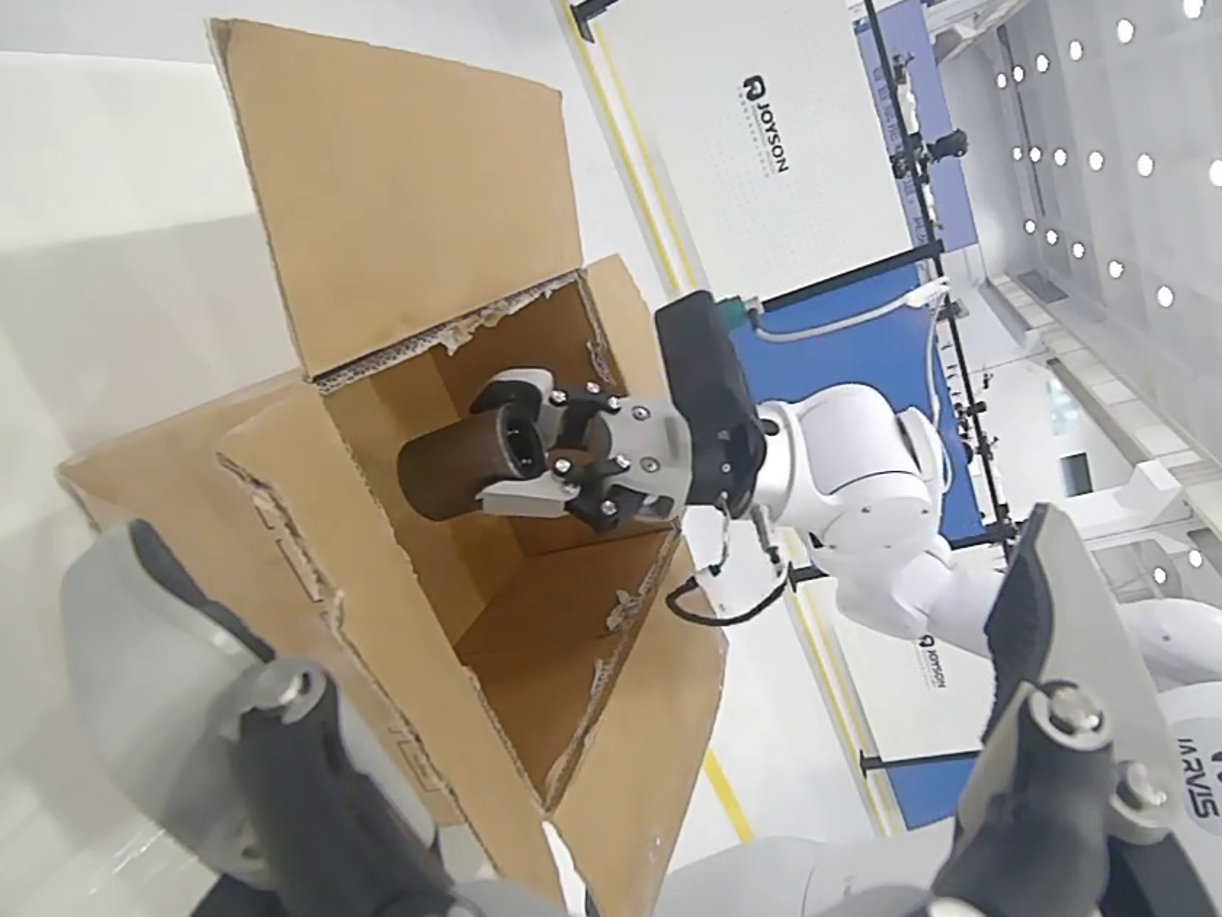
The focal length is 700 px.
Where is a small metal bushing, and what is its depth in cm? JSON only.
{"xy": [442, 467], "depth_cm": 38.8}
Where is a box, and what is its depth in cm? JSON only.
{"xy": [513, 664], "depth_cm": 47.1}
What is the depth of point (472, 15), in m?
2.080
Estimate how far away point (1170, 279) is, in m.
6.337
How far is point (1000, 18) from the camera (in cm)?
663.1
